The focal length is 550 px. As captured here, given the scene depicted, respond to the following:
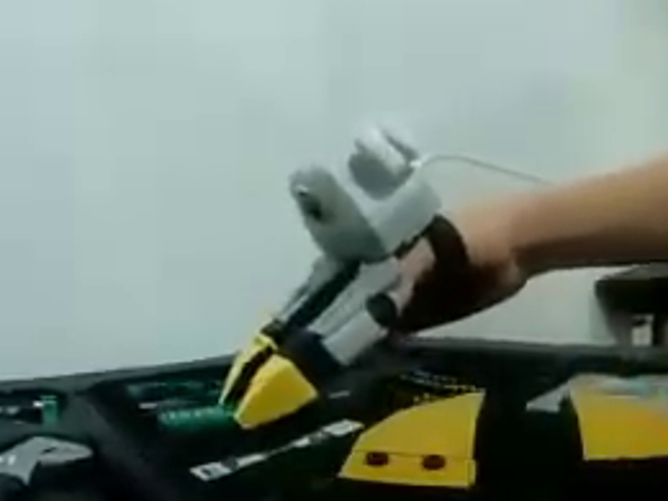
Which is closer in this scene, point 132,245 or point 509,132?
point 132,245

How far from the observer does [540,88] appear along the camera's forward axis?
107.4cm

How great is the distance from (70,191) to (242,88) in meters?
0.27

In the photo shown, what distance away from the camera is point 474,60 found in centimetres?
96.7

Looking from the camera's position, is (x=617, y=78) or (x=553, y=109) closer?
(x=553, y=109)

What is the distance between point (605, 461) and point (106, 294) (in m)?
0.61

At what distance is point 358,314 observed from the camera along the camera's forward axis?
305 mm

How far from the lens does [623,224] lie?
300mm

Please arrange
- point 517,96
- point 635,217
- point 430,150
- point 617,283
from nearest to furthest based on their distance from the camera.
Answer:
point 635,217, point 430,150, point 517,96, point 617,283

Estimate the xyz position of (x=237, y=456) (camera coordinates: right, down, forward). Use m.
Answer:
(-0.056, 0.103, 0.263)

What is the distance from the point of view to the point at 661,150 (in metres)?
1.36

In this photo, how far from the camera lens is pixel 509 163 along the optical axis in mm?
1004

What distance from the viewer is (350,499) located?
8.0 centimetres

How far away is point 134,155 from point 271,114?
0.21 metres

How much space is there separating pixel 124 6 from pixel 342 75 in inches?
13.90

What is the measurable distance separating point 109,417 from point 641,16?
5.572ft

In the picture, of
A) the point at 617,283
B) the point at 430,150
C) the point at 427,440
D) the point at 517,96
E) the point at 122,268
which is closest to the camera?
the point at 427,440

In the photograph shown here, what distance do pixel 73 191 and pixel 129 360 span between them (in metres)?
0.20

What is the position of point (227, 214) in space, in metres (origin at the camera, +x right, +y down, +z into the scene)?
(-0.139, -0.041, 0.693)

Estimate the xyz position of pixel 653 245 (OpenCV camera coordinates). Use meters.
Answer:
(0.192, 0.001, 0.290)

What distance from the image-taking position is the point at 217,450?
27.0 centimetres

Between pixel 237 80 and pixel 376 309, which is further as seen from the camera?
pixel 237 80

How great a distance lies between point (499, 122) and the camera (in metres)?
1.00
